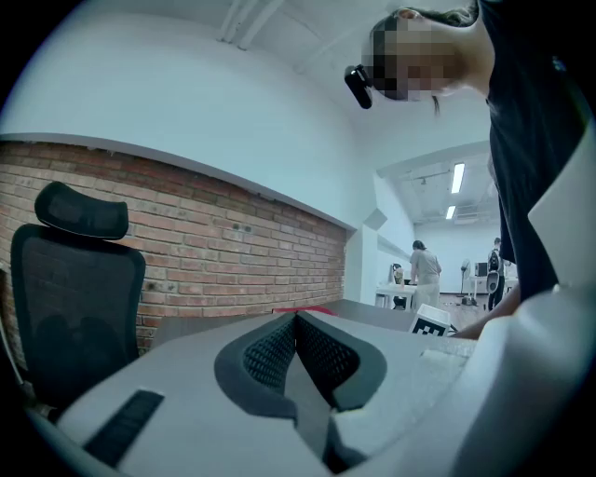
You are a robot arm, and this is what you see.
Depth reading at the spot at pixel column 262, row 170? The spot at pixel column 262, row 170 sits about 0.74 metres away.
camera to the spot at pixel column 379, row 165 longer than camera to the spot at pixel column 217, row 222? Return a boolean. true
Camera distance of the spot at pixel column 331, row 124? Estimated at 1.33 metres.
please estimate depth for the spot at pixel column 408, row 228 It's about 3.82 metres away.
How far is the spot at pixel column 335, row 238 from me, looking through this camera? Maybe 1.38 metres.
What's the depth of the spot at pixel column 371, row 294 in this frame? About 1.42 metres from the camera.
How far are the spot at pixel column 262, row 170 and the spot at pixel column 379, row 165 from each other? My estimate is 1.43 metres.
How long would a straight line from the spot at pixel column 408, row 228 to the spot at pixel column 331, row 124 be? Best guess: 4.14 metres.
